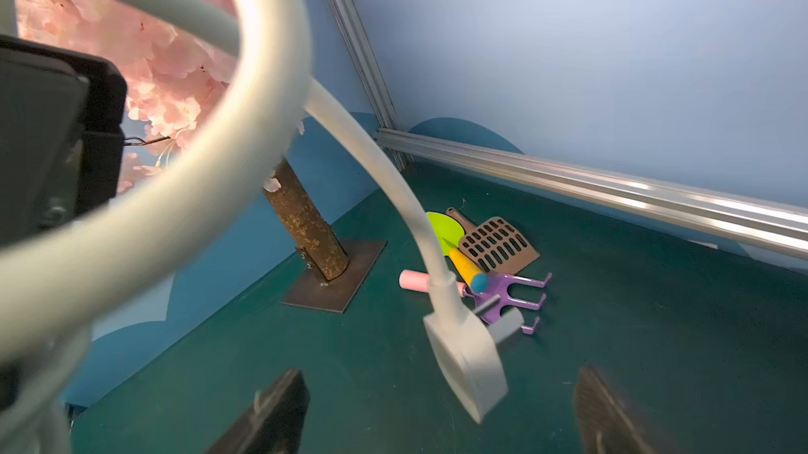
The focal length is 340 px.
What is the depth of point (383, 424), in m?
0.367
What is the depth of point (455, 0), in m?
0.506
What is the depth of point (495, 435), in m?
0.324
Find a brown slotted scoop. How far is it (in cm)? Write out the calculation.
Location: (493, 242)
Edges: (471, 259), (504, 219)
Size in the image = √((504 − 471)² + (259 − 219)²) = 52 px
Physical size ≈ 7.9 cm
Depth = focal length × physical size ÷ size in the image = 340 × 7.9 ÷ 52 = 51.7 cm
